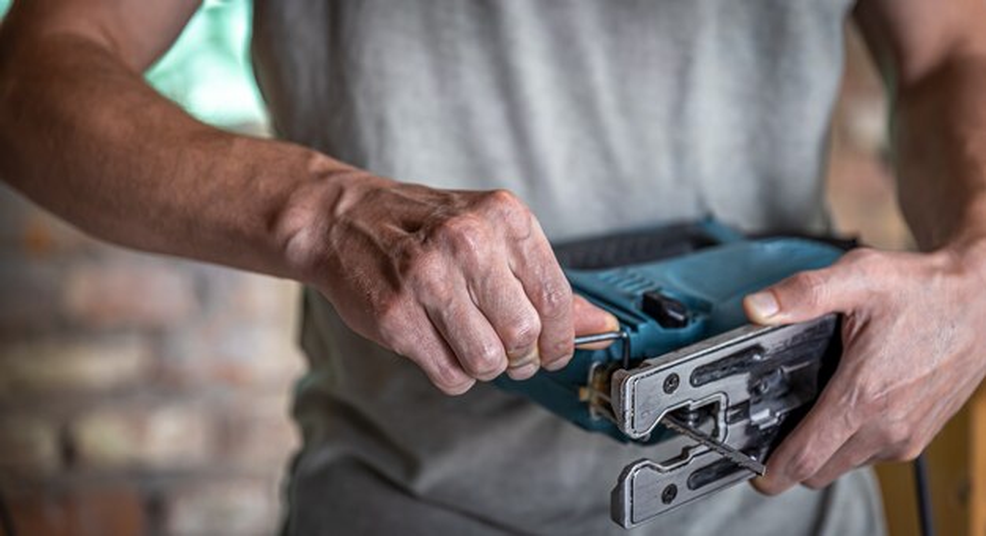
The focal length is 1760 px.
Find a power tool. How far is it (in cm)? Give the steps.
Pixel: (689, 358)
Opposite edges: (613, 519), (752, 238)
Size in pixels = √((752 − 613)² + (519 − 238)²) = 313 px
Actual size ≈ 15.5 cm
Distance = focal length × actual size ÷ size in pixels = 1760 × 15.5 ÷ 313 = 87.2 cm
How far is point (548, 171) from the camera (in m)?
1.052
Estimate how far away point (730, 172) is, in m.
1.104
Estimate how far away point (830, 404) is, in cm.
87.9
